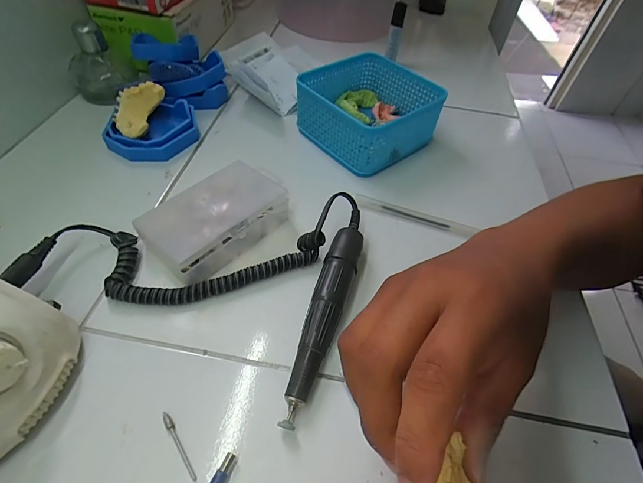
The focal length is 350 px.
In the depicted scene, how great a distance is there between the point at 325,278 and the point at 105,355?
17.0 cm

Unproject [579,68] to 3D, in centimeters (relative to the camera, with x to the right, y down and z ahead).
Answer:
(138.2, -92.4, 187.7)

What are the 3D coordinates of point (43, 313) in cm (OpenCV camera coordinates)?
(-18.0, 4.7, 22.7)

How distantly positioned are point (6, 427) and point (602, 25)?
2470 mm

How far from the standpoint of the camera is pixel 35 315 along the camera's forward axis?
0.222 m

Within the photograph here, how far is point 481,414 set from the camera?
0.162 metres

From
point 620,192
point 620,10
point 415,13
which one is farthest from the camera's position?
point 620,10

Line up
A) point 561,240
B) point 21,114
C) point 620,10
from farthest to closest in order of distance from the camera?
point 620,10 > point 21,114 > point 561,240

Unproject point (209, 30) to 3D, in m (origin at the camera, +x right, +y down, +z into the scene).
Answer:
(-0.167, -0.316, 0.525)

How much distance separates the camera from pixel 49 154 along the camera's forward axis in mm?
460

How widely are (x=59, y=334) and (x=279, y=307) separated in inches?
5.81

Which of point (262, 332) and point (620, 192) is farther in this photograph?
point (620, 192)

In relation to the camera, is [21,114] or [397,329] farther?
[21,114]

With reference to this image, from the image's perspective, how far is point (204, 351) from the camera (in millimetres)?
260

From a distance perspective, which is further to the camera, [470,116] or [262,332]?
[470,116]

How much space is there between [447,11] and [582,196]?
2.032ft

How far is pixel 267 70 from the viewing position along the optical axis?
46.7cm

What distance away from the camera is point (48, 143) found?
1.497ft

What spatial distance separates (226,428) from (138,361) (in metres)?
0.083

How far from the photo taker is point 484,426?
0.160 m

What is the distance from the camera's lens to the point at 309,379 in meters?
0.236

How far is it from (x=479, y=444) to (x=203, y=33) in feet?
1.926

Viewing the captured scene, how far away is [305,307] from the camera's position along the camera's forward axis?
0.934ft
